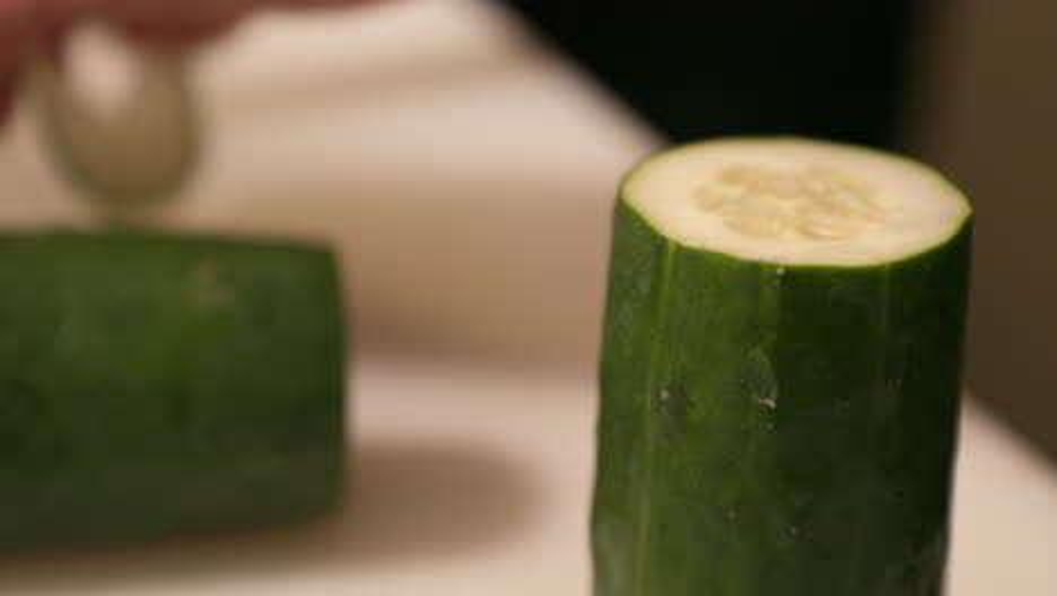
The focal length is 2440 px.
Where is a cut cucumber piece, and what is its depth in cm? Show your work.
Position in the image: (120, 127)
Endpoints: (71, 62), (172, 195)
Apparent size = sqrt((172 - 71)^2 + (195 - 62)^2) = 167 px
True size ≈ 3.0 cm
Depth = focal length * true size / apparent size = 2440 * 3.0 / 167 = 43.8 cm
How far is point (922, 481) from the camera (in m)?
0.321
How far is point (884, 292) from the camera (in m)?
0.310
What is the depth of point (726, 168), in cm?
32.7
